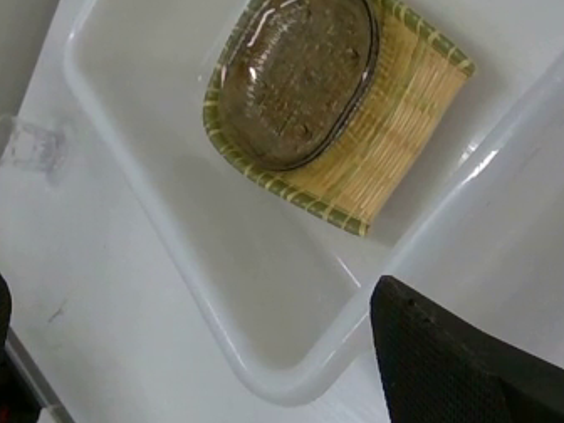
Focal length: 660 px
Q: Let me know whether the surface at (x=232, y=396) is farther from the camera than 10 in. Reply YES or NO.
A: YES.
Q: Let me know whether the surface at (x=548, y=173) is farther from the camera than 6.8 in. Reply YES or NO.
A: YES.
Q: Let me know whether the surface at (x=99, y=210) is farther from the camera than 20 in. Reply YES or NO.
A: YES.
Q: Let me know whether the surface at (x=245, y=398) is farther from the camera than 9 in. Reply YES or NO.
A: YES.
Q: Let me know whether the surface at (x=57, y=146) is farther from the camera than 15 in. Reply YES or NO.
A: YES.
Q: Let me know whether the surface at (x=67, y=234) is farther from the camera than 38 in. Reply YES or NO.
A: NO.
